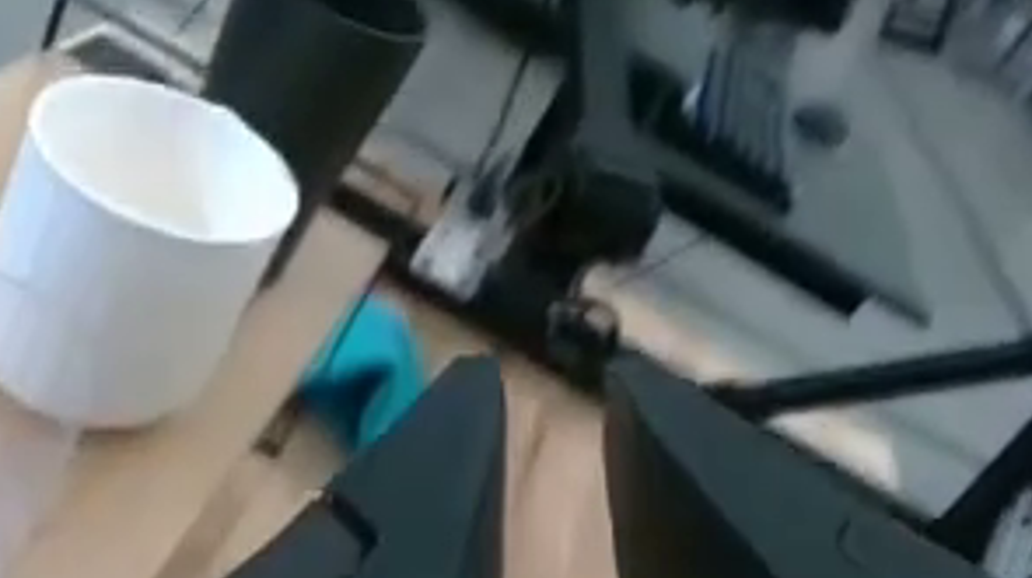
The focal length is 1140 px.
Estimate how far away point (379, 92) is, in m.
0.439
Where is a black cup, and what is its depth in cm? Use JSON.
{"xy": [323, 33], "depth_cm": 41.4}
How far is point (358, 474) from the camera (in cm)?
7.9
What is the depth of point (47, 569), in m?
0.319
